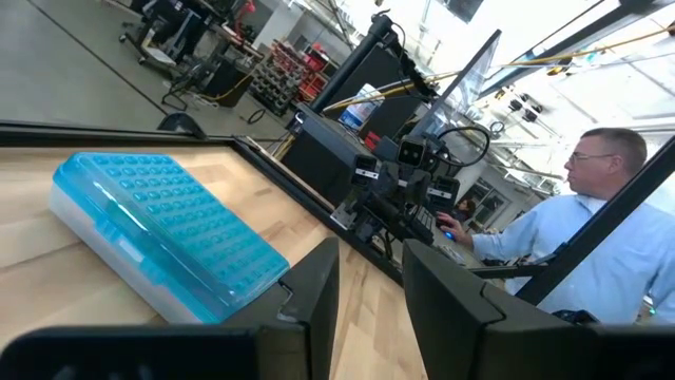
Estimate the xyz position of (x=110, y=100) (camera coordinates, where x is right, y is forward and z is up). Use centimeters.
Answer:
(-150.4, 220.9, 60.5)

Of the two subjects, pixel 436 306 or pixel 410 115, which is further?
pixel 410 115

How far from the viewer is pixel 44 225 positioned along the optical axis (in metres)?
0.255

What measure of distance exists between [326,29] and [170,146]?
4.181 meters

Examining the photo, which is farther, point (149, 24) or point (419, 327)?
point (149, 24)

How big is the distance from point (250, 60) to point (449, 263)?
4.147 metres

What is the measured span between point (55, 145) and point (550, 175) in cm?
458.6

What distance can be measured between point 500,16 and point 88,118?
3708mm

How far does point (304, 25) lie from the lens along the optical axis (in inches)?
167.29

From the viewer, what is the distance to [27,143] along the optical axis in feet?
1.091

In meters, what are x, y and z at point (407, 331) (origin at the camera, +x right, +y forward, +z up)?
(0.103, 0.524, -0.213)

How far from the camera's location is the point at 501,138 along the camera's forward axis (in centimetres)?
424.5

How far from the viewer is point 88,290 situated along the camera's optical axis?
0.234 m

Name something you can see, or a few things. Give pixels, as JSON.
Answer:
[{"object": "person", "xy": [622, 262]}]

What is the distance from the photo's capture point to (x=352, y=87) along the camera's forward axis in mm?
1238

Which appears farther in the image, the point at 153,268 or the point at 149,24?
the point at 149,24

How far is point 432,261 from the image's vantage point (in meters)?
0.087

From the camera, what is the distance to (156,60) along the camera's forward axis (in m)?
3.096
